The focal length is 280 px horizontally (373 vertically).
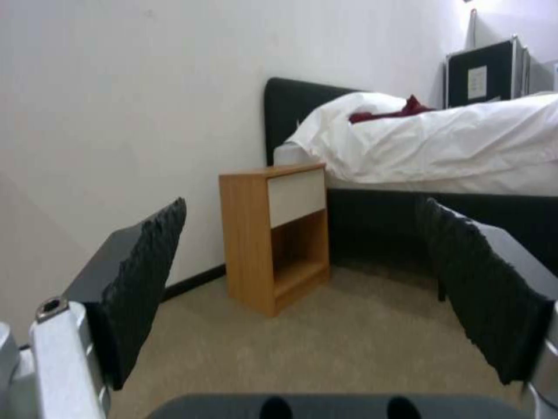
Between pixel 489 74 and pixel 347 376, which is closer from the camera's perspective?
pixel 347 376

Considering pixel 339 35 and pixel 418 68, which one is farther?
pixel 418 68

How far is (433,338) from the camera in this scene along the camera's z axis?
93.0cm

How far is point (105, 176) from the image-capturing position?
115.5 cm

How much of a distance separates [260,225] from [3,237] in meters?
0.87

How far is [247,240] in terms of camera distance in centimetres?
117.5

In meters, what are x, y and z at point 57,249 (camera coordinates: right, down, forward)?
(-0.829, 0.110, 1.052)

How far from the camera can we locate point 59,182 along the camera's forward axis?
105.1 cm

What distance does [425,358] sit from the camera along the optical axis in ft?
2.79

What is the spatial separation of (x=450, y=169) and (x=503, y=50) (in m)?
3.21

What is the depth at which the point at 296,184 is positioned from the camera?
1179mm

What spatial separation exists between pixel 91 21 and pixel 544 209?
1664 mm

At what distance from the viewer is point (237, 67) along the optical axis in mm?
1575

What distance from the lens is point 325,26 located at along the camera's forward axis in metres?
2.06

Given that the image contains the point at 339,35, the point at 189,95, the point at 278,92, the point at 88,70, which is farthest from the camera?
the point at 339,35

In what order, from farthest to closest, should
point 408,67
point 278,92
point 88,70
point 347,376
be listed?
point 408,67, point 278,92, point 88,70, point 347,376

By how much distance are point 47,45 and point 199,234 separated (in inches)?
32.30

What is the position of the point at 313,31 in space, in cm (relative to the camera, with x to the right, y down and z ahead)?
(23.5, -93.7, 197.8)

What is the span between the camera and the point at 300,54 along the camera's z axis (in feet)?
6.25

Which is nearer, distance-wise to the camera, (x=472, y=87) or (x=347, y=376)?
(x=347, y=376)

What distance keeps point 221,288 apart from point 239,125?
2.248 feet

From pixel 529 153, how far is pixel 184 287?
1419 mm

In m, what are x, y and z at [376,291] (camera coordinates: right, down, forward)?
(0.427, 0.270, 1.246)
